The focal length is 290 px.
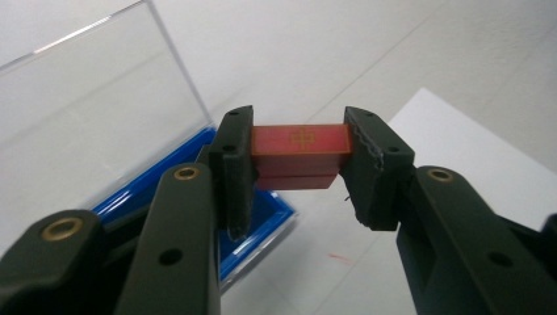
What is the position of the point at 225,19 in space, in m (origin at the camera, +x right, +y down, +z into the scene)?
(-0.050, -0.131, 0.268)

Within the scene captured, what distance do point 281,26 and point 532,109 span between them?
22.6cm

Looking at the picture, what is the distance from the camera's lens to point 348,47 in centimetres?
25.7

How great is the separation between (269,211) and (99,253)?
11.8 centimetres

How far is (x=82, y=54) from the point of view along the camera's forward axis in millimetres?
242

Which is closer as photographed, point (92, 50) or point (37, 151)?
point (37, 151)

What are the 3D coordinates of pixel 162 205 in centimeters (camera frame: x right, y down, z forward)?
(-2.7, 1.1, 6.5)

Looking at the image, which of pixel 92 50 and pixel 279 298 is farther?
pixel 92 50

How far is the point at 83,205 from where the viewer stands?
18.5 cm

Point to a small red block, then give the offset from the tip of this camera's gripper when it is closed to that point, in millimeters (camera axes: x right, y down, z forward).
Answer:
(300,139), offset (3, -2, -6)

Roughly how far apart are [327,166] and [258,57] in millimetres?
170

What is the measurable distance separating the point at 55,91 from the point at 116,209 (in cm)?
12.8

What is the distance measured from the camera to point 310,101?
0.753 feet

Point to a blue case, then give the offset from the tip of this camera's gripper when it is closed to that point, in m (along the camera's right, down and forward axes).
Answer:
(259, 227), offset (-0.016, 0.046, 0.061)

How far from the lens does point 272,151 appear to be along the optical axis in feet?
0.326

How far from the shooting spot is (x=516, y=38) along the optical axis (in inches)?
10.68

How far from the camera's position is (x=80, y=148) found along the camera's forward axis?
0.203m

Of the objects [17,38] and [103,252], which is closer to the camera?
[103,252]

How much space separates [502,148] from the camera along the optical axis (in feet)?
0.709
